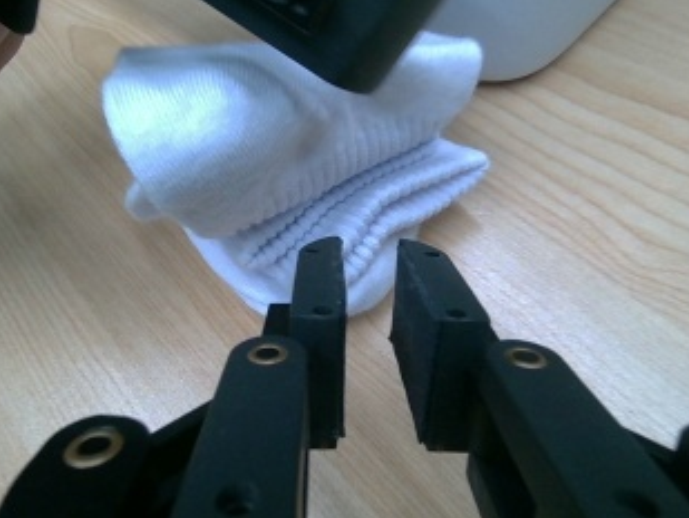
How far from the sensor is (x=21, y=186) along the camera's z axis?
0.187 m

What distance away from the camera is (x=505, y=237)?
15.0cm

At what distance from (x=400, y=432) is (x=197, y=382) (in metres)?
0.059

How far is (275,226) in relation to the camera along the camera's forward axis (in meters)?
0.129

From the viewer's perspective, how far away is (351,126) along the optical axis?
0.127 m

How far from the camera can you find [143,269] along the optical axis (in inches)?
6.29

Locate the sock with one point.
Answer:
(304, 164)

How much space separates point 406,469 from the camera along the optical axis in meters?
0.120

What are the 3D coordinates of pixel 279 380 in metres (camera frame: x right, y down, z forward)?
(-0.009, 0.016, 0.062)

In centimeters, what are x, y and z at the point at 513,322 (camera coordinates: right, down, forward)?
(4.7, 1.8, 13.6)

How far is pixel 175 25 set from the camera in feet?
0.753

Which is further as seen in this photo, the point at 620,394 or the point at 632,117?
the point at 632,117

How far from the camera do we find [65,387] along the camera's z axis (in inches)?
5.55

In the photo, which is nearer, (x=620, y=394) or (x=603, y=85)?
(x=620, y=394)

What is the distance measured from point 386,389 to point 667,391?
70 mm

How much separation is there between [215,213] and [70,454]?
3.23 inches

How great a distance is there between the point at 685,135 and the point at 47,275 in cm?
22.0

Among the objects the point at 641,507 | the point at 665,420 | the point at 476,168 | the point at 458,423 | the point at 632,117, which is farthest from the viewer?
the point at 632,117
